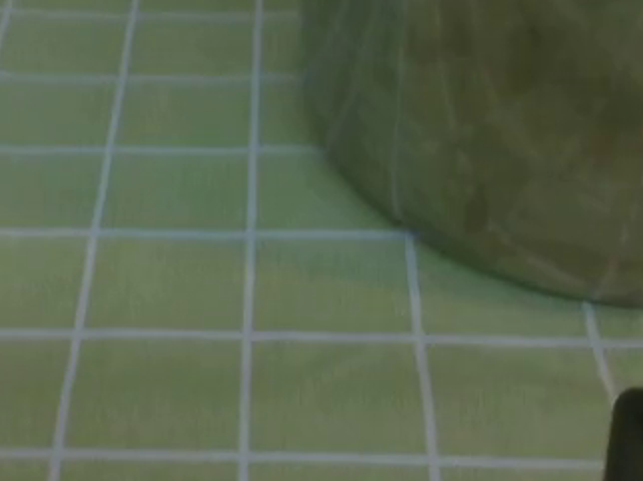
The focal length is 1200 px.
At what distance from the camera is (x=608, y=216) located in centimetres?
36.3

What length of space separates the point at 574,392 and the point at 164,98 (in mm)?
202

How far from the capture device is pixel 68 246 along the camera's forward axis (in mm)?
409

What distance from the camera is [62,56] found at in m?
0.495

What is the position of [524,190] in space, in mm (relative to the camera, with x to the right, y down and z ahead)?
(61, -15, 367)

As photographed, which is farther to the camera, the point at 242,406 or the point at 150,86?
the point at 150,86

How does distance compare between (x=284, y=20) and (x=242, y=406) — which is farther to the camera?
(x=284, y=20)

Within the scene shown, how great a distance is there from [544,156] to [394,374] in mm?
79

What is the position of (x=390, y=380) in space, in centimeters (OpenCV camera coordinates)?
(2.0, 4.2, 36.8)

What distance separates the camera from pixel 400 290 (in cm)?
39.6

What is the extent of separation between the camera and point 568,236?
374 mm

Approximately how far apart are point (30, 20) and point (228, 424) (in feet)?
0.793

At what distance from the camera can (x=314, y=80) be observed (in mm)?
431

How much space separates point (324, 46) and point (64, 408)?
0.148 metres

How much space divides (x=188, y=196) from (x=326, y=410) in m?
0.109

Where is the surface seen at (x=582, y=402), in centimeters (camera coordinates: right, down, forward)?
(7.5, 4.7, 36.3)

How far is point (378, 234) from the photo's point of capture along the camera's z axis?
0.416 metres

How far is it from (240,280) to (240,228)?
0.026 metres

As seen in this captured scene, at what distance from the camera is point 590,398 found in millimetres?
364

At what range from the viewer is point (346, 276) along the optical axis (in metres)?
0.400

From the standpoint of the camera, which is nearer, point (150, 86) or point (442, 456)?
point (442, 456)
